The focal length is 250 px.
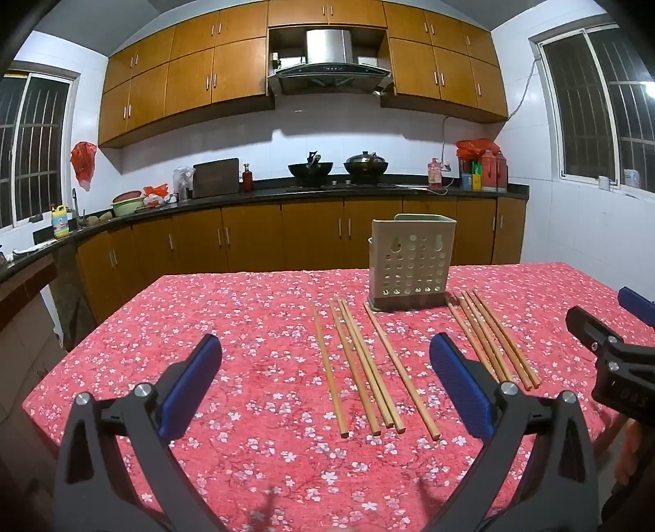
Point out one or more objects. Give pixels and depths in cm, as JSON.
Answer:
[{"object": "kitchen counter", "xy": [286, 194], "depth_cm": 142.1}, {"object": "beige perforated utensil holder", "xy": [412, 262], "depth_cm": 36.1}, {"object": "red floral cloth", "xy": [254, 319], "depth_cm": 37.0}]

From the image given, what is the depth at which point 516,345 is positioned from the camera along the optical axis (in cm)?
25.8

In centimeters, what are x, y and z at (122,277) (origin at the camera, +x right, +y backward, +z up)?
(-136.5, -127.7, -6.8)

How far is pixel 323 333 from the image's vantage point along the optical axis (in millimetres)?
335

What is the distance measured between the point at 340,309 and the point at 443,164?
2.098 meters

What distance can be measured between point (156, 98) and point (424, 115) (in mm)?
2234

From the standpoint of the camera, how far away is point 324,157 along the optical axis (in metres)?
1.881

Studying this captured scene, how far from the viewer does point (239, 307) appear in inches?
16.08

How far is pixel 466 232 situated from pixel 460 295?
4.582 ft

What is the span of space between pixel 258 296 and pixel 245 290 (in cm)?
4.2

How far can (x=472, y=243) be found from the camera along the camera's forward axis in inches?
62.90

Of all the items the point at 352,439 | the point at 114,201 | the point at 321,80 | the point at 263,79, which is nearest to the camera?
the point at 352,439

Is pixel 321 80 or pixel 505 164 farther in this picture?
pixel 505 164

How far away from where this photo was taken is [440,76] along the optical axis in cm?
136.5

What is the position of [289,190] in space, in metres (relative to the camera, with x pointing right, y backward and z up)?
(-0.239, -1.573, 0.500)

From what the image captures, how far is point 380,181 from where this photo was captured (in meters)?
1.961

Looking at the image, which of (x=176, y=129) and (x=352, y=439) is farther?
(x=176, y=129)

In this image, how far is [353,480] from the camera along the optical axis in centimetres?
13.8
